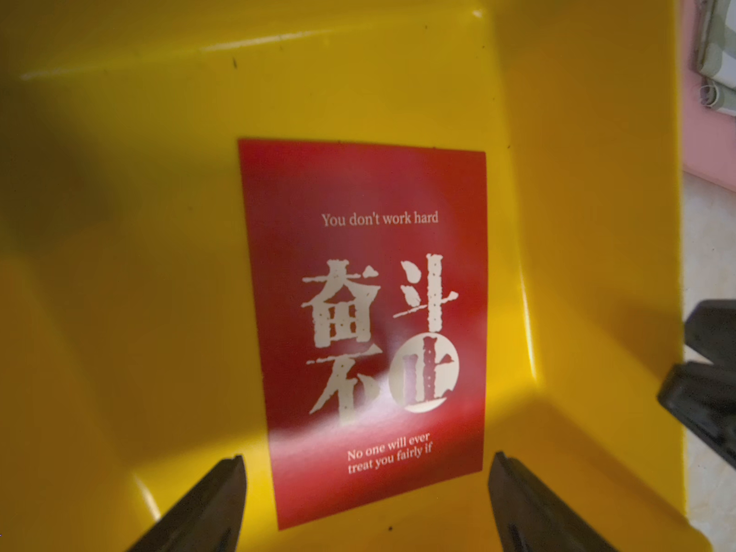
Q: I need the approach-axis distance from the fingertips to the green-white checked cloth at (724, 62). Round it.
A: 24 centimeters
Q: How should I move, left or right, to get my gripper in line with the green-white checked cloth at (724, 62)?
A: Right
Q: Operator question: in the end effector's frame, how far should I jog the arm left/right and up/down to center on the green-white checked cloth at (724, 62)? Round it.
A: Right by 30 centimeters, up by 13 centimeters
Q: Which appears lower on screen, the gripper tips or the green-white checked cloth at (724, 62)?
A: The gripper tips
